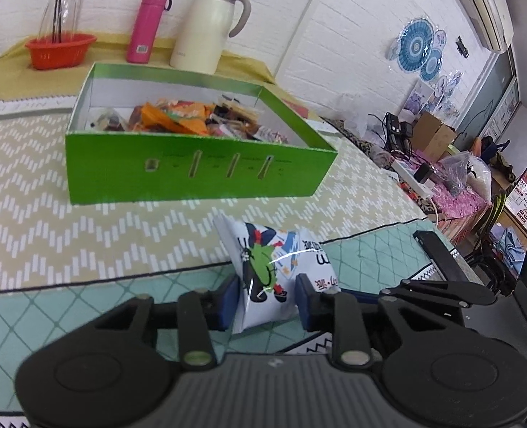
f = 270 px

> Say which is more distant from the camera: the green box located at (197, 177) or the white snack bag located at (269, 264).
The green box.
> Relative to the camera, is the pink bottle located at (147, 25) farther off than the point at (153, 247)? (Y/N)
Y.
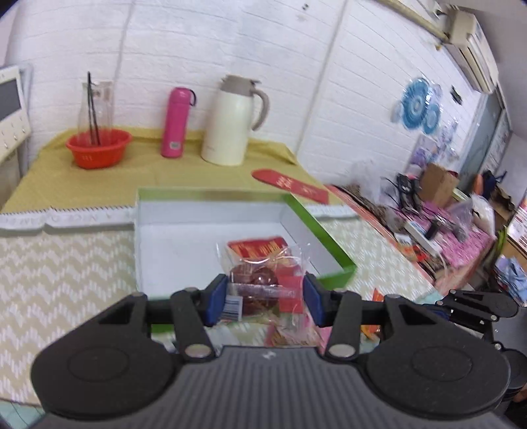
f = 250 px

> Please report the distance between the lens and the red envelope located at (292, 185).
27.2 inches.
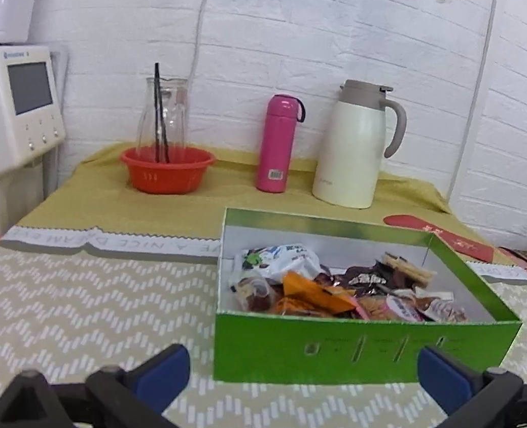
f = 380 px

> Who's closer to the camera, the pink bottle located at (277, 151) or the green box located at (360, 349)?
The green box.
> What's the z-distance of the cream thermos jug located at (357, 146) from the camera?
28.6 inches.
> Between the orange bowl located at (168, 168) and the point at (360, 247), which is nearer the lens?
The point at (360, 247).
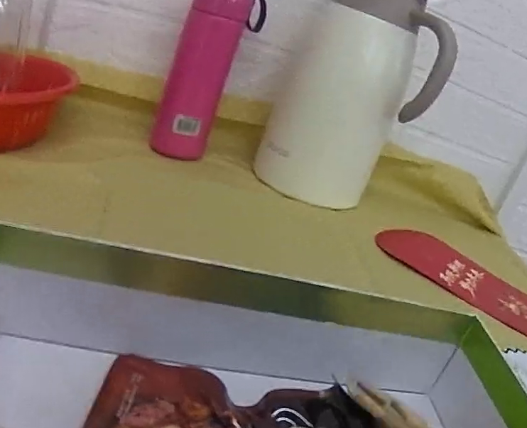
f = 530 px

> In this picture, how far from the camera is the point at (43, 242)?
9.7 inches.
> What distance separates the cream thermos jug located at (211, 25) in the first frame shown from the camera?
21.0 inches.
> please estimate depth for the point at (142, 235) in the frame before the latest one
20.0 inches.
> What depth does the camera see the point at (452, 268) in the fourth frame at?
20.5 inches.
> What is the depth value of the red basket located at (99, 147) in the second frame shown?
17.2 inches.
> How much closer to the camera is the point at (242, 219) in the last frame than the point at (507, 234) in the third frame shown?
18.5 inches.
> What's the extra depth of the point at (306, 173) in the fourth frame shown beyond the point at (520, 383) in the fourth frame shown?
12.5 inches.
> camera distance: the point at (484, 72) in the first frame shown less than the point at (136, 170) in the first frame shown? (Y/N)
N.
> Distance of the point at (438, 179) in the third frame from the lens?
35.1 inches.
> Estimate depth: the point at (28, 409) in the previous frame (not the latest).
2.9 inches.
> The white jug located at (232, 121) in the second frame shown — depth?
24.8 inches.
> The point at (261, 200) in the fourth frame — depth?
21.3 inches.
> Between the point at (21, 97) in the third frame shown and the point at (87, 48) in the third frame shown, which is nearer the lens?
The point at (21, 97) in the third frame shown.
